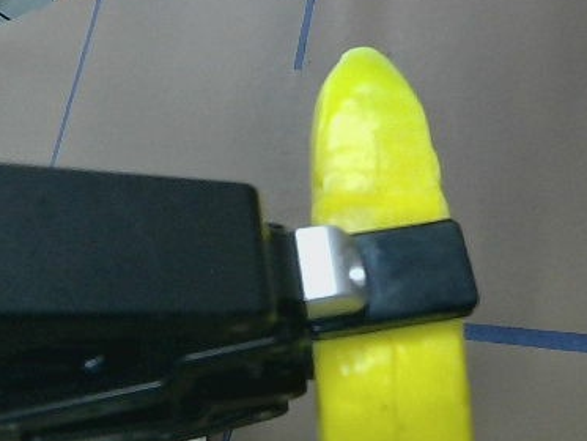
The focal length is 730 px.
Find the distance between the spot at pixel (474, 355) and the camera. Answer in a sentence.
Measured from the camera, the spot at pixel (474, 355) is 16.8in away.

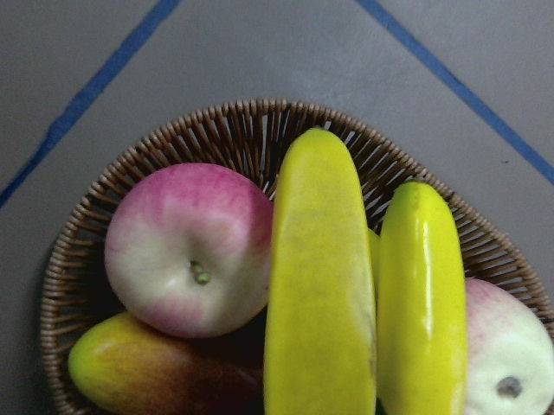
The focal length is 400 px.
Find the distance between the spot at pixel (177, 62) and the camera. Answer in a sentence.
Measured from the camera, the spot at pixel (177, 62) is 10.6in away.

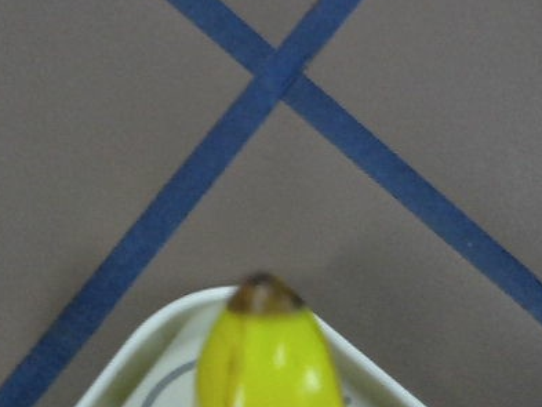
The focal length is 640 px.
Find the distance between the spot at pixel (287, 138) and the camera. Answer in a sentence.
Measured from the camera, the spot at pixel (287, 138) is 7.3in away.

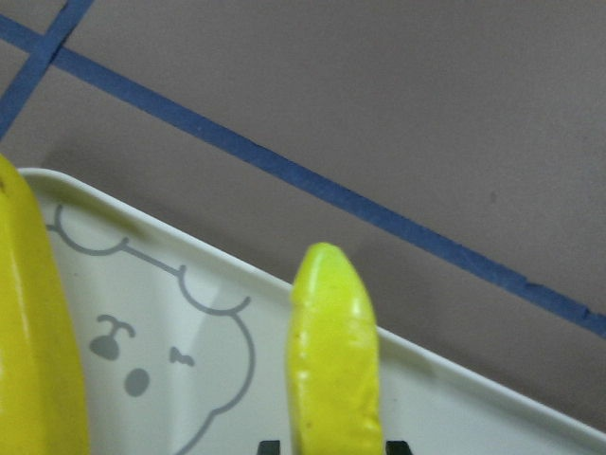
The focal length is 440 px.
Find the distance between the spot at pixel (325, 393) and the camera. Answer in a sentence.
Measured from the camera, the spot at pixel (325, 393) is 5.0in away.

